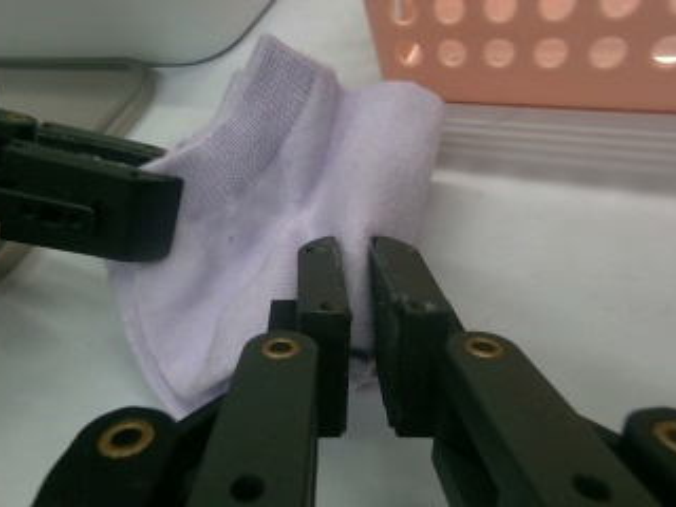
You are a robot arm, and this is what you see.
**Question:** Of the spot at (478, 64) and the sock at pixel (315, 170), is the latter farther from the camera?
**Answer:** no

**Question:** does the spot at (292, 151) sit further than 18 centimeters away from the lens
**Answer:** no

